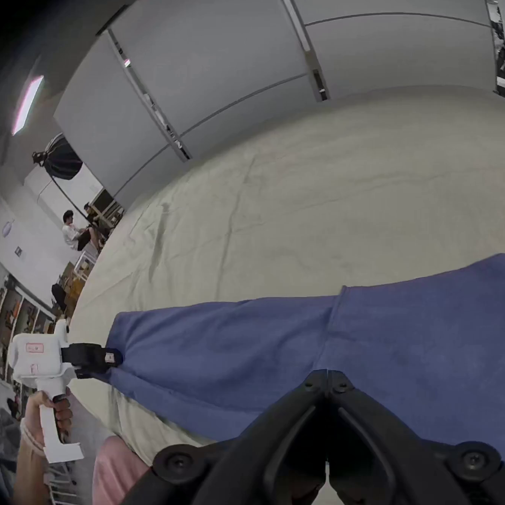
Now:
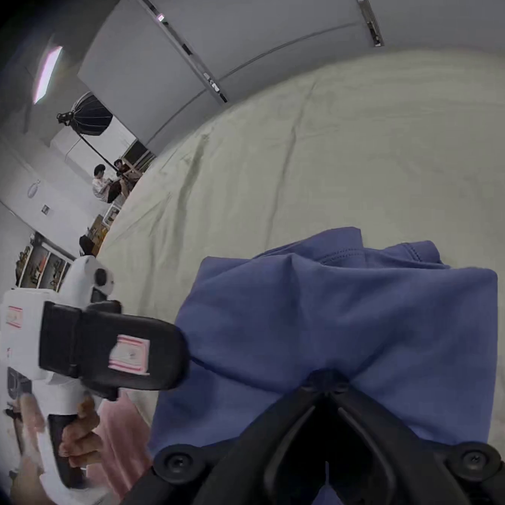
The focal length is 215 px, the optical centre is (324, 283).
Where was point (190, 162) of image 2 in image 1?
[154, 236]
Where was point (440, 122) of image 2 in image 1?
[337, 208]
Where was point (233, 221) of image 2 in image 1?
[191, 305]
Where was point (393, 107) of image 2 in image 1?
[305, 194]
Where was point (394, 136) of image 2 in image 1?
[299, 229]
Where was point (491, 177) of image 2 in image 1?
[364, 260]
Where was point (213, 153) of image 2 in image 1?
[173, 231]
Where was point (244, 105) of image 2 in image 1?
[199, 175]
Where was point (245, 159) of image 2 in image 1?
[197, 246]
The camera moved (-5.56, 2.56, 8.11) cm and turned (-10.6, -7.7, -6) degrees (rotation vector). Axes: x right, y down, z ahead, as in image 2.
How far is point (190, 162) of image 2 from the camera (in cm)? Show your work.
Same point in image 1: (154, 236)
Lens distortion: too large to triangulate
Estimated depth ≈ 37.7 cm
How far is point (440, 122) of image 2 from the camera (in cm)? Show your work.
Same point in image 1: (337, 208)
Lens distortion: too large to triangulate
Estimated depth ≈ 15.9 cm
